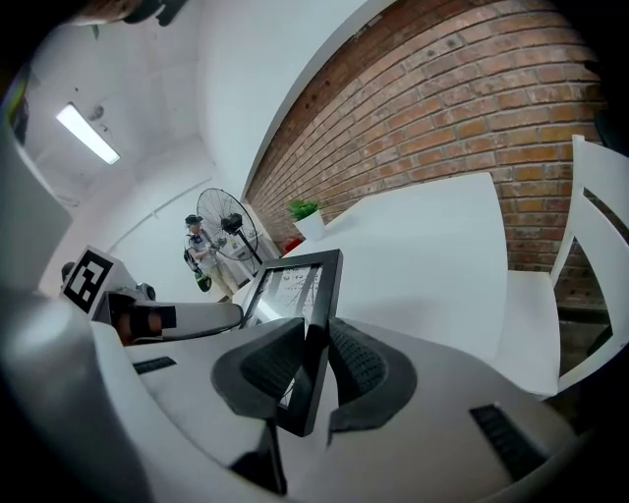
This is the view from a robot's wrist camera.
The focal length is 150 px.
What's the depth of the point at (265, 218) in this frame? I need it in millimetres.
2337 millimetres
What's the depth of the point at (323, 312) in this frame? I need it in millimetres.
116 millimetres
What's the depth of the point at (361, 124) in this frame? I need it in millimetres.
545 millimetres
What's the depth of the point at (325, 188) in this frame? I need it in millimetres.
975 millimetres
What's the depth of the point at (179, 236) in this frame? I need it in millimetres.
2182 millimetres
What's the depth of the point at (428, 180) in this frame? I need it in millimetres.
492 millimetres
